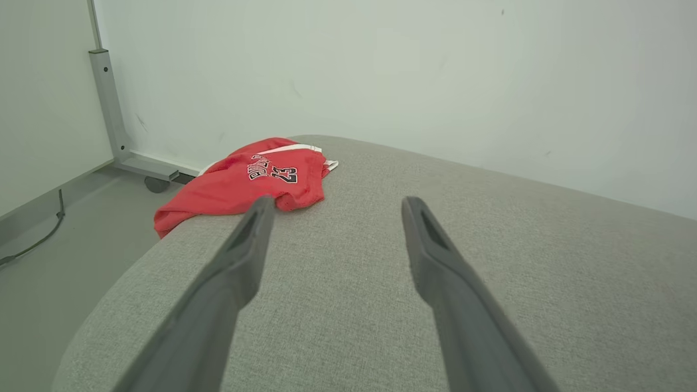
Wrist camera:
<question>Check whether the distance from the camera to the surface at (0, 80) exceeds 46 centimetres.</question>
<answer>yes</answer>
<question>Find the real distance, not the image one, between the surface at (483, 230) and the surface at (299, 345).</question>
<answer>approx. 23.7 centimetres</answer>
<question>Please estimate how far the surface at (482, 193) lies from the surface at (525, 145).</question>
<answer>approx. 31.1 centimetres</answer>
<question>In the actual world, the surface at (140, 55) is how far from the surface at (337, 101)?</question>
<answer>approx. 55.4 centimetres</answer>
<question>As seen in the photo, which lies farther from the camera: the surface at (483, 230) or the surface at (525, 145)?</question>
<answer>the surface at (525, 145)</answer>
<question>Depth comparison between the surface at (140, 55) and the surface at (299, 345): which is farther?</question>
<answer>the surface at (140, 55)</answer>
